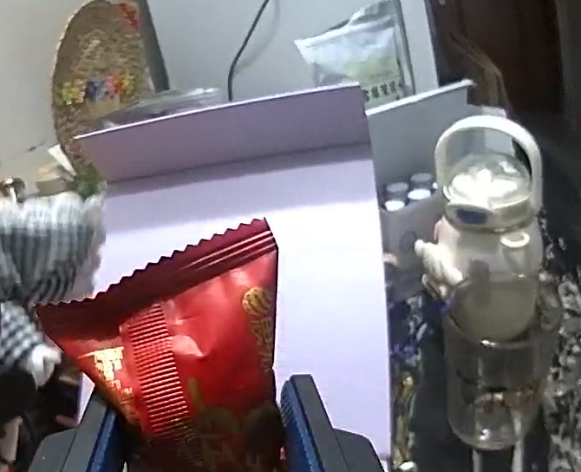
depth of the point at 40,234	18.4 cm
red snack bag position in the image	191,339
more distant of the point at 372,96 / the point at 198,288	the point at 372,96
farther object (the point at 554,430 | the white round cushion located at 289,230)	no white round cushion visible
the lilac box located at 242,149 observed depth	40.2 cm
